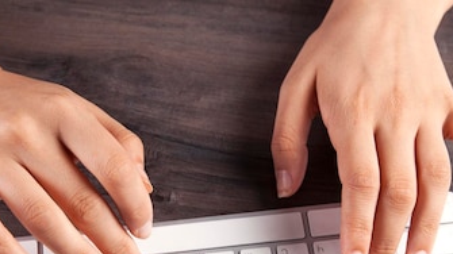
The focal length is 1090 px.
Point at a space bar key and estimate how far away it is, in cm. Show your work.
Pixel: (223, 233)
Edges: (135, 242), (302, 223)
Span in the image = sqrt((302 - 135)^2 + (242 - 223)^2) = 168 px
Actual span: about 8.7 cm
Distance = focal length * actual span / span in the image = 1090 * 8.7 / 168 = 56.4 cm
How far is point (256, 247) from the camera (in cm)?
56.6
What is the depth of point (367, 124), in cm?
57.7
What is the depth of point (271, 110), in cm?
60.8
